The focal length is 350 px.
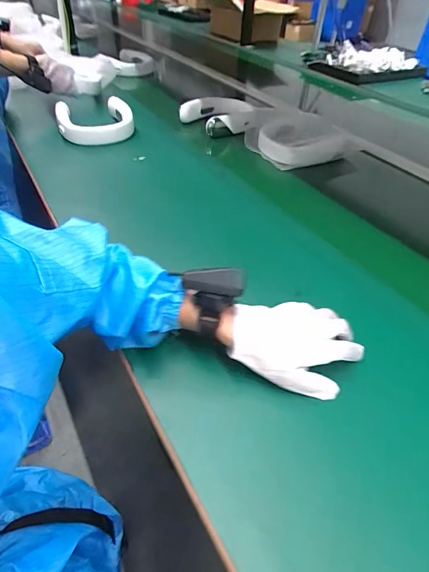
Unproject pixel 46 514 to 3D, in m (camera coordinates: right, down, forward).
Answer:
(-0.205, 0.278, 0.431)

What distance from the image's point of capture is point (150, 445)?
104.4cm

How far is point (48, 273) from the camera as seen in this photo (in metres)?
0.276

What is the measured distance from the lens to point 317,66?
1.204m

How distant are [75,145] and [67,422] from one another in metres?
0.781

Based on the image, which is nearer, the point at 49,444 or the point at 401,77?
the point at 49,444

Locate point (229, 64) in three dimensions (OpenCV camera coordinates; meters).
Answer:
(0.060, -0.867, 1.386)

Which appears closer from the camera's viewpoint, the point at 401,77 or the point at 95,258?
the point at 95,258

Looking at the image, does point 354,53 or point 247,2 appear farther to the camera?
point 247,2

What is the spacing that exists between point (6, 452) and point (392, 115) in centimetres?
140.4

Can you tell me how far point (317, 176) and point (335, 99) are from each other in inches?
24.70

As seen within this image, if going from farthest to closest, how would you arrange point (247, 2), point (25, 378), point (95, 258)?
point (247, 2), point (95, 258), point (25, 378)

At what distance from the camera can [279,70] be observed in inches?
53.77

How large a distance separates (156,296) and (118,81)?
911mm

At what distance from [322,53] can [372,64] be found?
175mm

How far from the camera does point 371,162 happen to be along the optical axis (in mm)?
855

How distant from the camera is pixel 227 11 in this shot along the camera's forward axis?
1305mm

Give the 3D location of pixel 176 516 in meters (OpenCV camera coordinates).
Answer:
(-0.098, 0.590, 0.905)

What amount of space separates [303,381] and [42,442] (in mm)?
901

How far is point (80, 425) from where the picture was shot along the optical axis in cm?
106.0

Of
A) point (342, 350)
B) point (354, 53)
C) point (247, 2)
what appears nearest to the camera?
point (342, 350)

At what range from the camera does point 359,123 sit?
1.316 m

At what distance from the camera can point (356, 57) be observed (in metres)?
1.192
